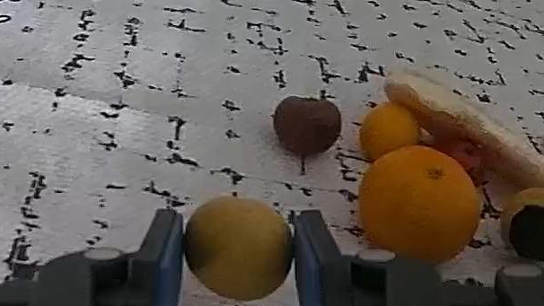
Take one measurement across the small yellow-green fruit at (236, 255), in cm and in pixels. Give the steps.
Actual span ~ 2.2 cm
Endpoints: (228, 298), (248, 199)
Apparent span = sqrt((248 - 228)**2 + (298 - 199)**2) = 101 px
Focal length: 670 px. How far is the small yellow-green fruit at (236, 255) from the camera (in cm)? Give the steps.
Depth = focal length * actual span / apparent span = 670 * 2.2 / 101 = 14.6 cm
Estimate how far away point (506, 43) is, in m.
0.390
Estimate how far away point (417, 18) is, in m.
0.381
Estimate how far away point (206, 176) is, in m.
0.232
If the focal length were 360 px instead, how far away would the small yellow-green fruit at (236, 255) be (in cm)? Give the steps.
Depth = focal length * actual span / apparent span = 360 * 2.2 / 101 = 7.8 cm
